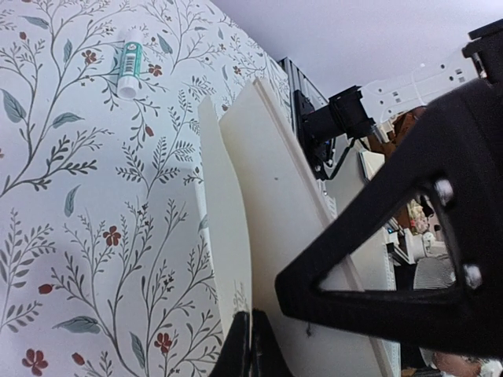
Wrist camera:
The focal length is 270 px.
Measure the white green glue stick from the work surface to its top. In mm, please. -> It's 20 mm tall.
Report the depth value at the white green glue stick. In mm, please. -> 212 mm or so.
